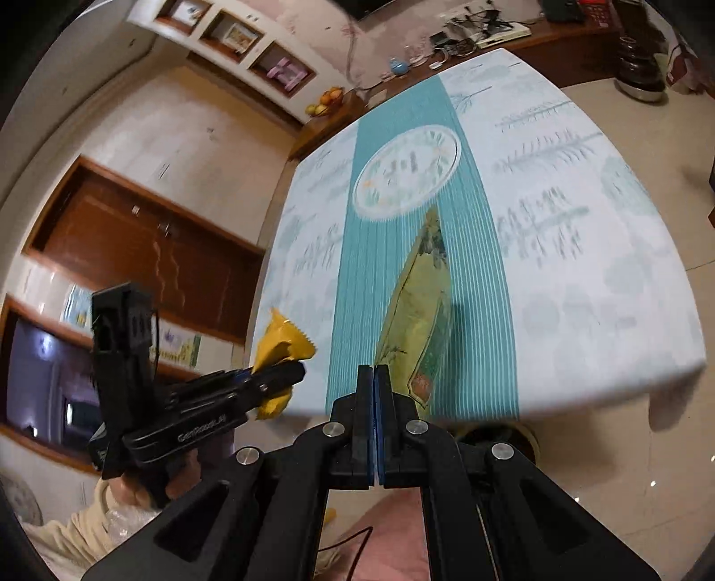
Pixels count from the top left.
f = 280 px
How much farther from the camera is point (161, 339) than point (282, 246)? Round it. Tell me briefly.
Roughly 41 inches farther from the camera.
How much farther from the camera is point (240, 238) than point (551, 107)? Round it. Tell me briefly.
Roughly 75 inches farther from the camera.
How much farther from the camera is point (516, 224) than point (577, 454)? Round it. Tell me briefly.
Roughly 4 inches farther from the camera.
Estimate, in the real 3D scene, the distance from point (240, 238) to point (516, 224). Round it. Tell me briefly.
Estimated: 92 inches.
